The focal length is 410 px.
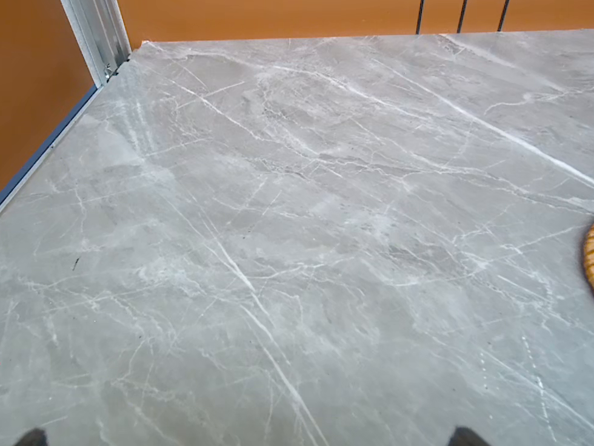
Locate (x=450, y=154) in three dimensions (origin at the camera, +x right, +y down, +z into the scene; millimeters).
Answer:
(97, -42, 278)

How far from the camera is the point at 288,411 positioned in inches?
6.79

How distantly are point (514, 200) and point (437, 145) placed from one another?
6.0 centimetres

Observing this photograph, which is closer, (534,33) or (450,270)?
(450,270)

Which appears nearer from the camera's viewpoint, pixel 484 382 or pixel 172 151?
pixel 484 382

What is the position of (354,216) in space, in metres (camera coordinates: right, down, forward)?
(0.032, -0.004, 0.245)

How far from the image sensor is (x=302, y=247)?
0.758ft

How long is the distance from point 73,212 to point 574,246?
0.959 ft

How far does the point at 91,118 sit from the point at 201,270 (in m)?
0.201

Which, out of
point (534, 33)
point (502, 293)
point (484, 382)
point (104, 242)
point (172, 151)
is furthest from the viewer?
point (534, 33)

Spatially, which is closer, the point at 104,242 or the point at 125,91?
the point at 104,242

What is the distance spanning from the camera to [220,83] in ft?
1.177

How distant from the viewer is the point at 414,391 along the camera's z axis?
17.7 cm

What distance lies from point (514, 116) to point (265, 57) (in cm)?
21.4

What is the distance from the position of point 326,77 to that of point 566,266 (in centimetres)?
22.2

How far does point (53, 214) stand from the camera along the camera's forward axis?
0.848ft

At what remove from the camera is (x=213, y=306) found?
0.208 metres

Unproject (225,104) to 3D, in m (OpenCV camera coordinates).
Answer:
(-0.061, -0.093, 0.336)

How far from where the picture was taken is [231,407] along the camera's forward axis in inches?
6.84

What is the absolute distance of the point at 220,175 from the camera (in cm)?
27.6

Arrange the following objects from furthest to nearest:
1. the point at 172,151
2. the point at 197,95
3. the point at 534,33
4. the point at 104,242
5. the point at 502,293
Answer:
the point at 534,33, the point at 197,95, the point at 172,151, the point at 104,242, the point at 502,293

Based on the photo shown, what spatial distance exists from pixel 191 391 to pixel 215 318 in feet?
0.115

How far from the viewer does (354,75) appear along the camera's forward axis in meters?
0.354
